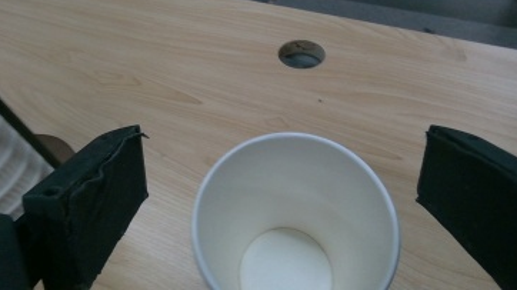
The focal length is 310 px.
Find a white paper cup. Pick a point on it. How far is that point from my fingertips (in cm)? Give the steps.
Where the fingertips would meet: pixel (278, 136), depth ≈ 11.2 cm
White paper cup: pixel (254, 225), depth ≈ 18.4 cm
Forward = object depth - fingertip depth = 18.4 - 11.2 = 7.2 cm
Right of the fingertips ≈ -0.8 cm
Down from the fingertips ≈ 5.7 cm
Distance = sqrt(forward^2 + right^2 + down^2) = sqrt(7.2^2 + (-0.8)^2 + 5.7^2) = 9.2 cm
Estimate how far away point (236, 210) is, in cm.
15.9
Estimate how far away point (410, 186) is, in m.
0.22
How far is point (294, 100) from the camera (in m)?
0.29
